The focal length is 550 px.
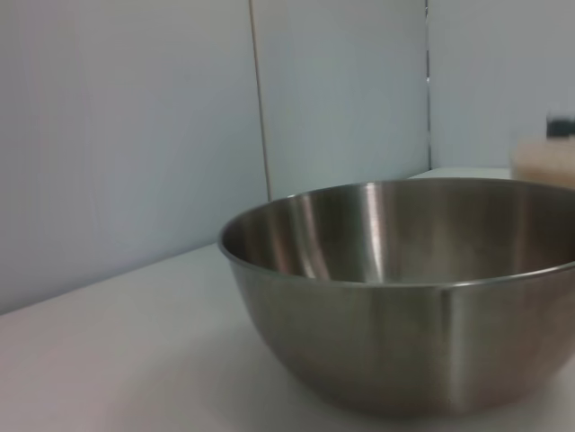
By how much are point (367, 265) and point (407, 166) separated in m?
0.570

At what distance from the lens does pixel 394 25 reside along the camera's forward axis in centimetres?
86.7

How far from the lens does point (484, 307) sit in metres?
0.216

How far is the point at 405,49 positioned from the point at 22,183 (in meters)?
0.641

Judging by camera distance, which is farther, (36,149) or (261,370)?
(36,149)

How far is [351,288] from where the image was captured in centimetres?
22.1

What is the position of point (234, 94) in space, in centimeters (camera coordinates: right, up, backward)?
(-5.6, 14.7, -65.0)

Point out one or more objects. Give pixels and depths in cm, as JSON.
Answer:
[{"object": "bowl", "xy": [409, 288], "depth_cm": 21.4}]

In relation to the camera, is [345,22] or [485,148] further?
[485,148]

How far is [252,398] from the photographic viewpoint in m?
0.311

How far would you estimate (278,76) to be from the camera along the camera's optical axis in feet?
2.292

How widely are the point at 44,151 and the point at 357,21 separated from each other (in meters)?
0.494

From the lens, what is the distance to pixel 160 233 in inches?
23.59

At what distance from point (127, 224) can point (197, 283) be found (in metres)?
0.114

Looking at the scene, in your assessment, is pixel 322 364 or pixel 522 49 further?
pixel 522 49

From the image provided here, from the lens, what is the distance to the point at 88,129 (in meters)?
0.528

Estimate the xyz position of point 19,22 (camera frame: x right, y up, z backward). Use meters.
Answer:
(-0.225, 0.168, -0.474)

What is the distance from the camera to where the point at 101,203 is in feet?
1.793
